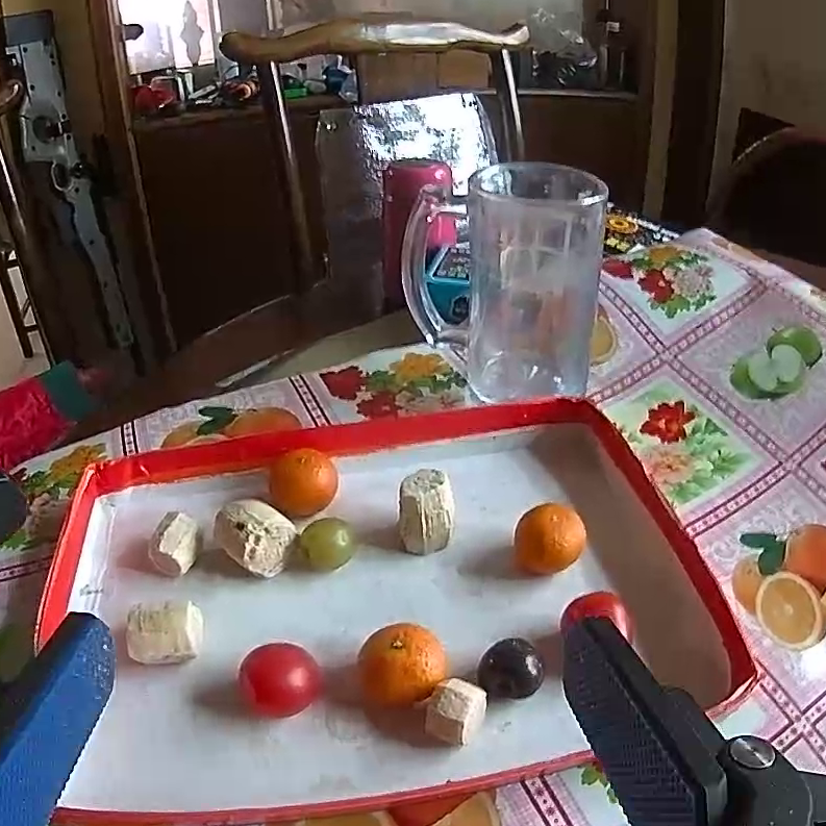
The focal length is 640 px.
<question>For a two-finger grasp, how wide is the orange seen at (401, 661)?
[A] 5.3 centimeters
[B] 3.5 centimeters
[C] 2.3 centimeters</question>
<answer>B</answer>
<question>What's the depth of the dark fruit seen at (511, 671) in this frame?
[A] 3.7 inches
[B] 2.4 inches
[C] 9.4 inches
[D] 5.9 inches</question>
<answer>C</answer>
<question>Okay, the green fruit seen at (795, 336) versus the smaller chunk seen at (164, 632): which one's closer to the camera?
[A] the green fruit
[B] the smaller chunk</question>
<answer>B</answer>
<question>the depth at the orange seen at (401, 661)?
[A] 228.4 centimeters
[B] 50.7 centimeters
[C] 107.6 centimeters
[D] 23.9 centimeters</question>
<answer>D</answer>
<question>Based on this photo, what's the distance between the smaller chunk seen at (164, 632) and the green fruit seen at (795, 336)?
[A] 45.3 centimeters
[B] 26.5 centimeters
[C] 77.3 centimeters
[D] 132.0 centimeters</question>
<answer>A</answer>
